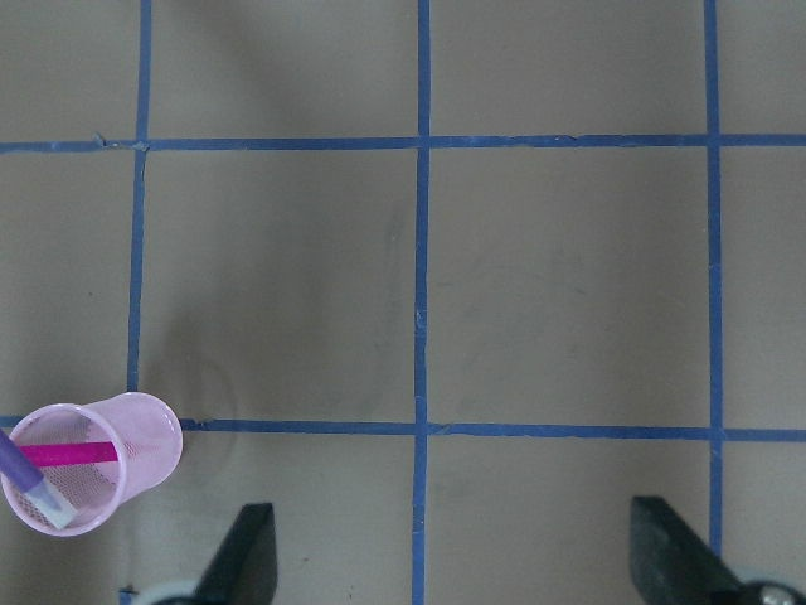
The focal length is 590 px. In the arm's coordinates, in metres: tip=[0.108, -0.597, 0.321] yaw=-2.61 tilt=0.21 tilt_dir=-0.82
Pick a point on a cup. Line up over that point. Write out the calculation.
Cup: at (144, 431)
Going straight down, the gripper lands at: (440, 409)
Offset right in the picture ~ -0.223 m
Offset up in the picture ~ -0.010 m
Picture right, in the arm's axes = (cos(yaw), sin(yaw)) = (cos(-2.61), sin(-2.61)) = (-0.862, -0.507)
Picture up, in the arm's axes = (-sin(yaw), cos(yaw)) = (0.507, -0.862)
Move = offset right * picture right + offset up * picture up = -0.223 * (-0.862, -0.507) + (-0.010) * (0.507, -0.862) = (0.187, 0.122) m
New position = tip + move = (0.108, -0.597) + (0.187, 0.122) = (0.295, -0.475) m
Length of the move = sqrt(0.187**2 + 0.122**2) = 0.223 m
Lined up before moving (within 0.02 m)? 0.223 >= 0.02, so no
